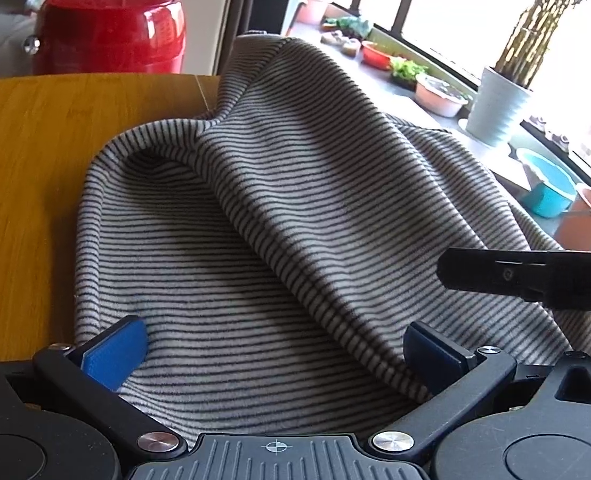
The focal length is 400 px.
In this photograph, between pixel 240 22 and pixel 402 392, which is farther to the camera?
pixel 240 22

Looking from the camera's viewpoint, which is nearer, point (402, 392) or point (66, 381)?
point (66, 381)

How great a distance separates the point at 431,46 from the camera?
2555 mm

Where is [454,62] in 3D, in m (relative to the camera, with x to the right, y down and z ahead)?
(1.110, -1.214, 2.400)

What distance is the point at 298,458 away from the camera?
5.8 cm

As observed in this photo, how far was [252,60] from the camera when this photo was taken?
0.264 meters

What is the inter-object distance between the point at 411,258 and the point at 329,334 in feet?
0.195

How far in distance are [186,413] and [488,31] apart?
2720mm

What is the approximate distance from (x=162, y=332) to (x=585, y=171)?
209.1 cm

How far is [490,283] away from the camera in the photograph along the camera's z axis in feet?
0.452

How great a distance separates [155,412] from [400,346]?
0.306 feet

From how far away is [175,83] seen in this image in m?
0.338

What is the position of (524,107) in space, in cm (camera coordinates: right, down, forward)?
(110.4, -62.3, 160.8)

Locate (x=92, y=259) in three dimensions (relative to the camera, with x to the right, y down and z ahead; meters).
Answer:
(-0.089, 0.009, 0.159)

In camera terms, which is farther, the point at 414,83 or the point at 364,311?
the point at 414,83

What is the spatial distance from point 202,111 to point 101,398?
10.91 inches

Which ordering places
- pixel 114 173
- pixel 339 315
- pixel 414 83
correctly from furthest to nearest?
pixel 414 83, pixel 114 173, pixel 339 315

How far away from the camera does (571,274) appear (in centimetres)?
11.6

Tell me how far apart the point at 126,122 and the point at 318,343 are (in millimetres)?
217

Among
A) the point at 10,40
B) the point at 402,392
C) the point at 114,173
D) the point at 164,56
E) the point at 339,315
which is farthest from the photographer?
the point at 10,40

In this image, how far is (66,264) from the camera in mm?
167

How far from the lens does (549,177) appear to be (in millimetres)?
1556

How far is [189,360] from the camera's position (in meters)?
0.143
